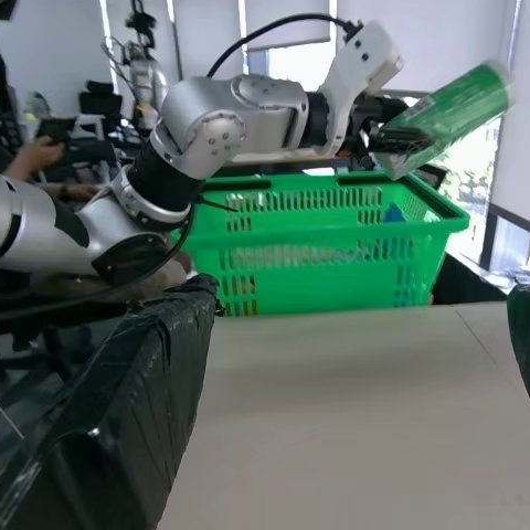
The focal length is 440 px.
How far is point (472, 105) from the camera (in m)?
0.415
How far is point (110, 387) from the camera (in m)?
0.058
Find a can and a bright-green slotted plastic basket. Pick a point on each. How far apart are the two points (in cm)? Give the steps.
Can: pixel (474, 98), depth ≈ 41.4 cm
Bright-green slotted plastic basket: pixel (271, 262), depth ≈ 59.3 cm
Difference in the image plane ≈ 26.2 cm
Depth difference = 59.3 - 41.4 = 17.9 cm
Total distance = √(difference in the image plane² + depth difference²) = √(26.2² + 17.9²) = 31.7 cm
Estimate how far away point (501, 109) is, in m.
0.425
